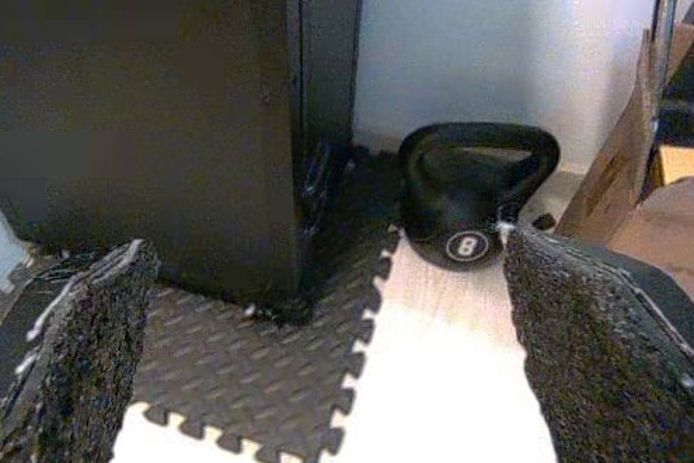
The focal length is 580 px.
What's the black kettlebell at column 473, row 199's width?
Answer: approx. 19.5 centimeters
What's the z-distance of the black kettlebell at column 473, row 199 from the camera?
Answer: approx. 88.2 centimeters
